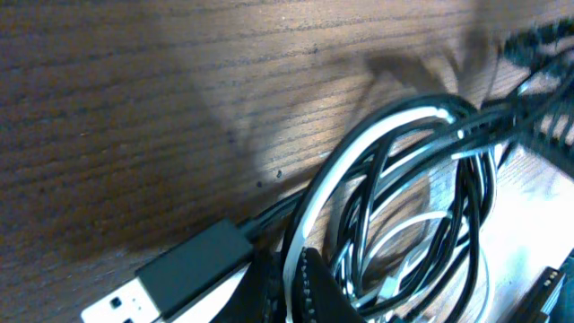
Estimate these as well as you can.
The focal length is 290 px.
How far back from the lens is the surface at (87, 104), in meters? 0.063 m
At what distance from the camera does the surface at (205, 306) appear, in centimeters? 8.9 cm
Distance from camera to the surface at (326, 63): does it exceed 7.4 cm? yes
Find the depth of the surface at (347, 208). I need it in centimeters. 11.7 cm
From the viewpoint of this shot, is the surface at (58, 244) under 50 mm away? no
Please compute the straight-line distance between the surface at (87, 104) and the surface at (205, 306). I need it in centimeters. 6.5 cm
